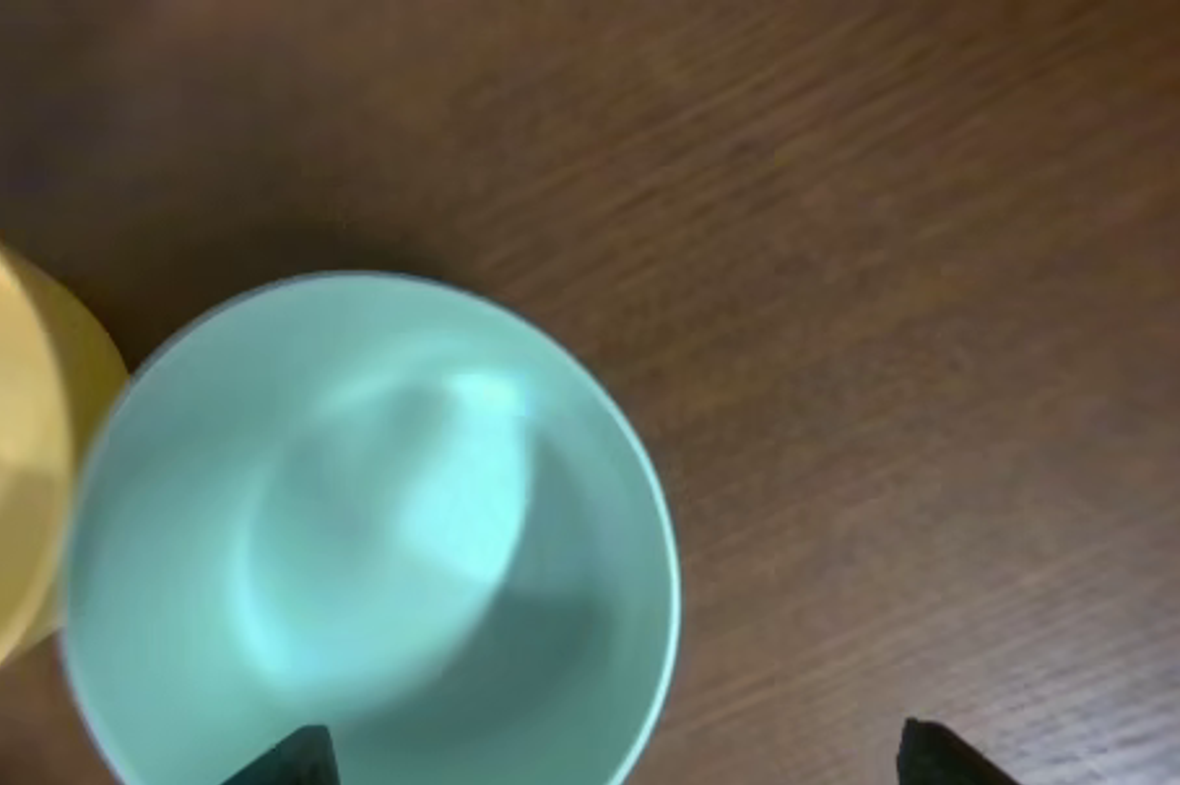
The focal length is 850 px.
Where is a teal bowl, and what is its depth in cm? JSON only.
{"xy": [375, 557], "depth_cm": 20.5}
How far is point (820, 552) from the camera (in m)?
0.20
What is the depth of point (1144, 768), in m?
0.20
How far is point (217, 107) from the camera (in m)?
0.21
